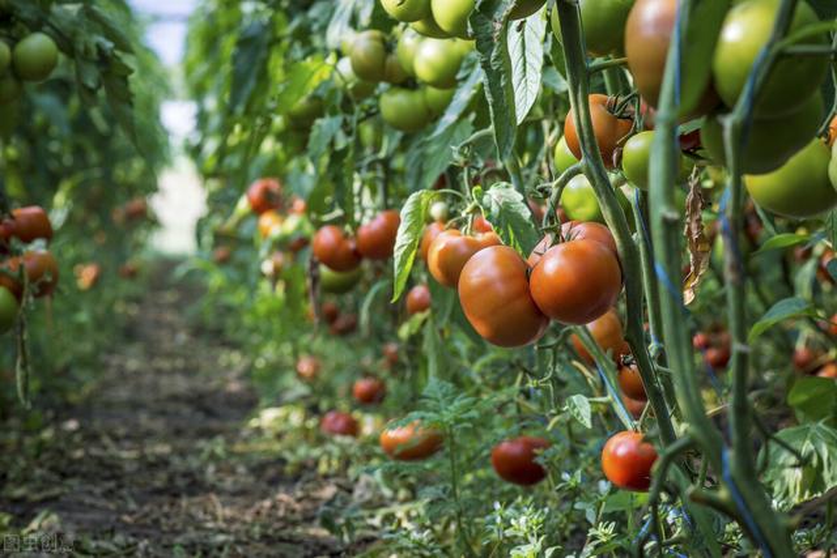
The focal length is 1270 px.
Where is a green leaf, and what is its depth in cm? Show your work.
Location: (526, 62)
Opposite edges: (518, 124), (530, 17)
Size in the image = sqrt((530 - 518)**2 + (124 - 17)**2) = 108 px
True size ~ 8.2 cm
Depth = focal length * true size / size in the image = 1270 * 8.2 / 108 = 96.4 cm
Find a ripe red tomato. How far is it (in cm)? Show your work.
Location: (500, 298)
Opposite edges: (479, 251), (522, 344)
Size in the image = sqrt((522 - 479)**2 + (344 - 251)**2) = 102 px
True size ~ 7.6 cm
Depth = focal length * true size / size in the image = 1270 * 7.6 / 102 = 94.6 cm
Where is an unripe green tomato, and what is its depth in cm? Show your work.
Location: (768, 137)
Opposite edges: (709, 153), (821, 120)
Size in the image = sqrt((821 - 709)**2 + (153 - 120)**2) = 117 px
True size ~ 7.1 cm
Depth = focal length * true size / size in the image = 1270 * 7.1 / 117 = 77.1 cm
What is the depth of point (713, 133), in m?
0.777
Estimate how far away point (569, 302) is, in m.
0.895
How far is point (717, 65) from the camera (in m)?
0.752
